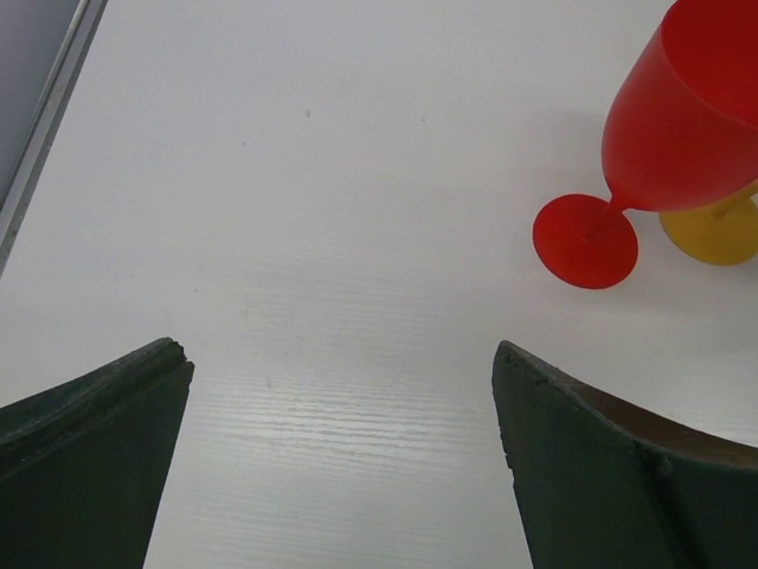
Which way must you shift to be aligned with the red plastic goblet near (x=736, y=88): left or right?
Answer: right
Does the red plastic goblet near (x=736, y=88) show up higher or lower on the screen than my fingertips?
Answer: higher
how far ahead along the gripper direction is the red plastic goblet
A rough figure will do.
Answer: 15 centimetres
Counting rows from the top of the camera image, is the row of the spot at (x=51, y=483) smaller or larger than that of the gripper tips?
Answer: larger
